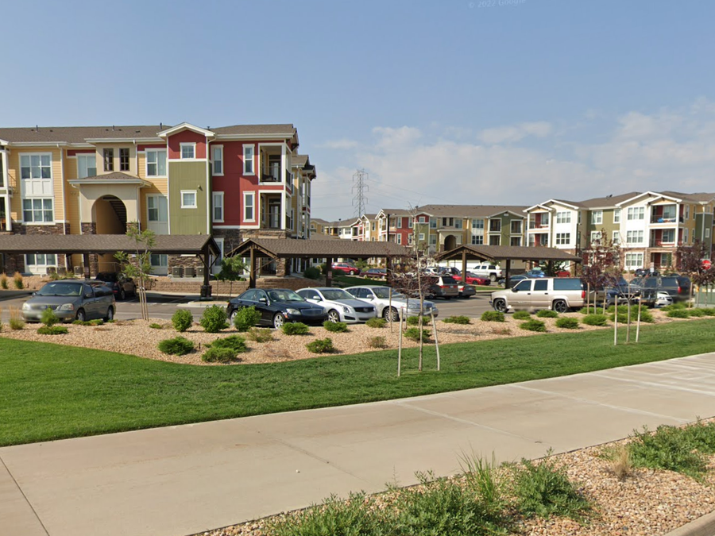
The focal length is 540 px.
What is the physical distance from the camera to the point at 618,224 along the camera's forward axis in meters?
78.3

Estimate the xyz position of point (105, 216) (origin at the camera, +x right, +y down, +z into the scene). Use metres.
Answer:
(-21.72, -4.44, 45.22)

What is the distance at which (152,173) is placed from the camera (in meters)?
43.0

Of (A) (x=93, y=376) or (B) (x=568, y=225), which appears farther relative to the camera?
(B) (x=568, y=225)

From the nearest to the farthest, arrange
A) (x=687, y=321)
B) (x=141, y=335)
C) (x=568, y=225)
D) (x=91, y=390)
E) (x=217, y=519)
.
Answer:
(x=217, y=519), (x=91, y=390), (x=141, y=335), (x=687, y=321), (x=568, y=225)

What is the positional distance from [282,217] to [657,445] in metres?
39.0

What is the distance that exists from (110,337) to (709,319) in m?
23.0

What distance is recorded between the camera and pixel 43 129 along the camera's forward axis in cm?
4791

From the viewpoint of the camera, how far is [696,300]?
29.2 meters

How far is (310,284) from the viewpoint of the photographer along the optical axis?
41508 mm

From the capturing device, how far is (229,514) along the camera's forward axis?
4296 millimetres

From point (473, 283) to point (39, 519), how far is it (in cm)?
4896

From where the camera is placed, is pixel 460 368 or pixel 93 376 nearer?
pixel 93 376

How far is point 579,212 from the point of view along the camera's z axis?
3177 inches

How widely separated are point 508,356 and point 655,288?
792 inches

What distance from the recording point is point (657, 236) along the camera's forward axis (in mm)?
73229

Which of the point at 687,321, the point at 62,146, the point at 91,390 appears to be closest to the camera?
the point at 91,390

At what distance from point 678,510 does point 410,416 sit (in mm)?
3404

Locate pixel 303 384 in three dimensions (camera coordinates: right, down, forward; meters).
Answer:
(-0.96, 2.05, 9.42)

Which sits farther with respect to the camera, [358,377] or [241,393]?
[358,377]

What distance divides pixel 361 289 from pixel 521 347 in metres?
9.47

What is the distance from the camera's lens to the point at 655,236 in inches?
2885

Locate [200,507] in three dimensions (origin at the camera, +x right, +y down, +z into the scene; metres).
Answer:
(-1.30, 1.98, 4.39)
